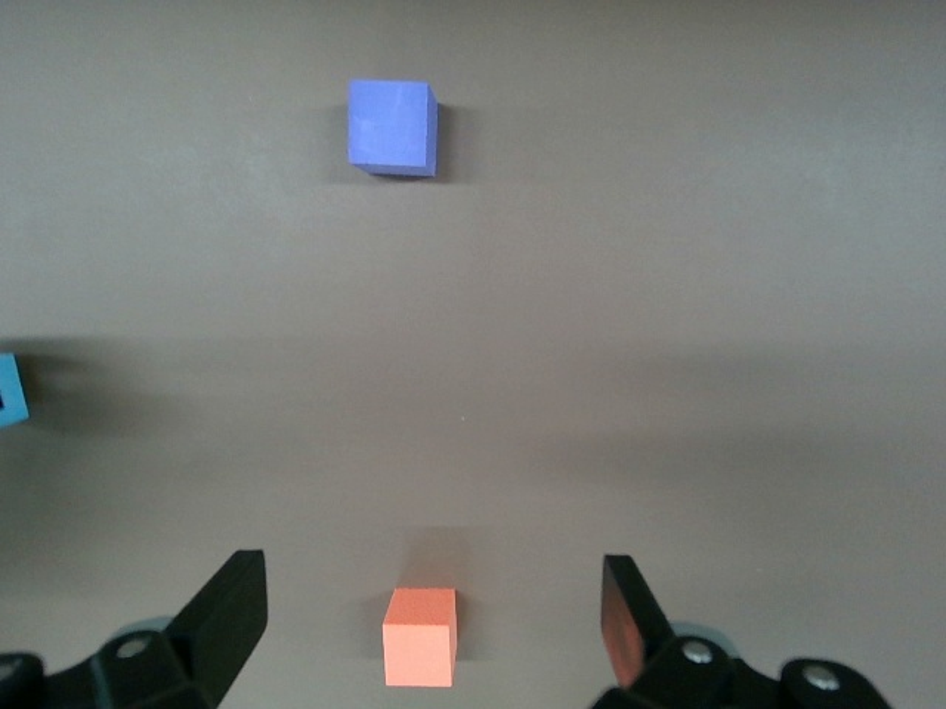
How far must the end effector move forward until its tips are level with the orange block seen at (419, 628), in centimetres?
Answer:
32.4 cm
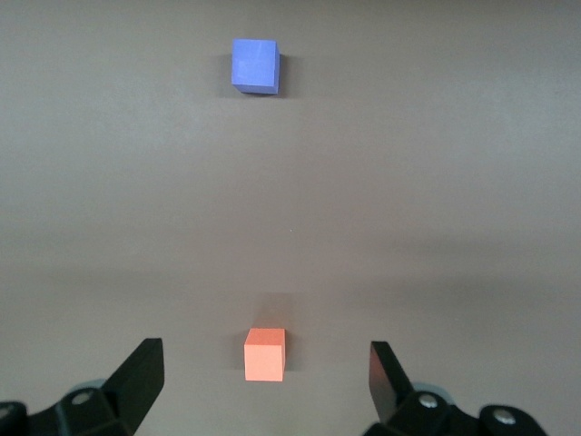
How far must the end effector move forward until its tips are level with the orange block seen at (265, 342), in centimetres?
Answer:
38.7 cm
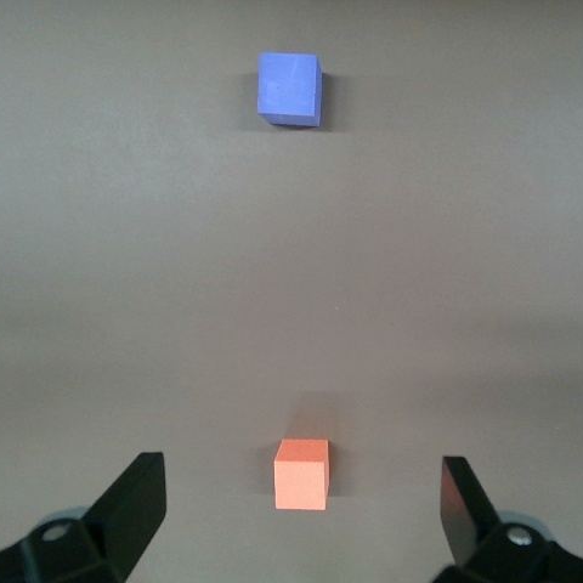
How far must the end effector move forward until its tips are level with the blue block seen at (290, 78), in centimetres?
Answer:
34.6 cm
